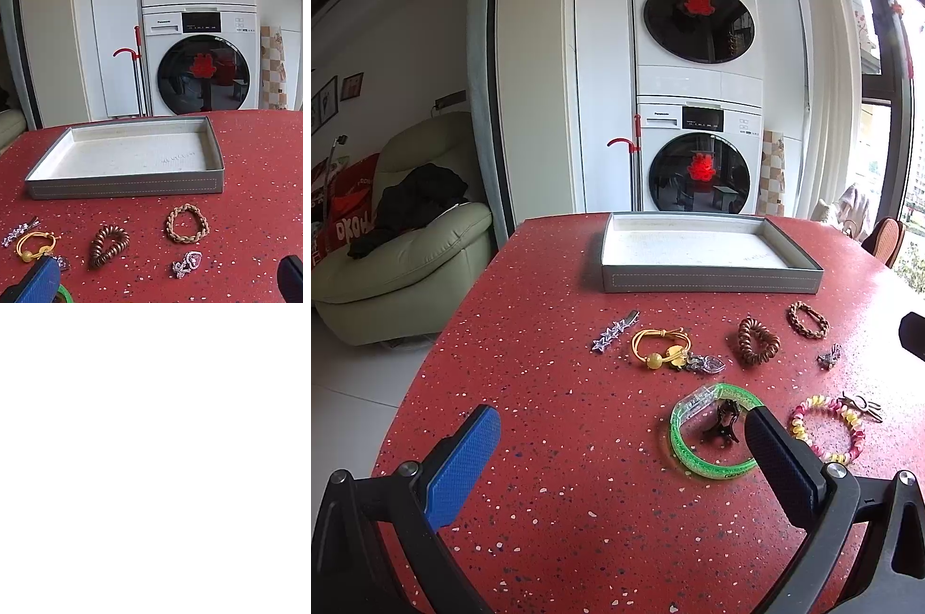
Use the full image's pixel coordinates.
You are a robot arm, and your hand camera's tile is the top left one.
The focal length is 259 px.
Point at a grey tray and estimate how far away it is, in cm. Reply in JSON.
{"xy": [128, 186], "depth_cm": 34.4}
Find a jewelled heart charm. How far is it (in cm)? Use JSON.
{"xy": [187, 263], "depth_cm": 24.3}
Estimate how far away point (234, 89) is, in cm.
130.4
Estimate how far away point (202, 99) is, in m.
1.344
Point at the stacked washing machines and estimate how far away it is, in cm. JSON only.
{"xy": [199, 62], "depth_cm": 122.9}
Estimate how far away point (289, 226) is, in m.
0.281
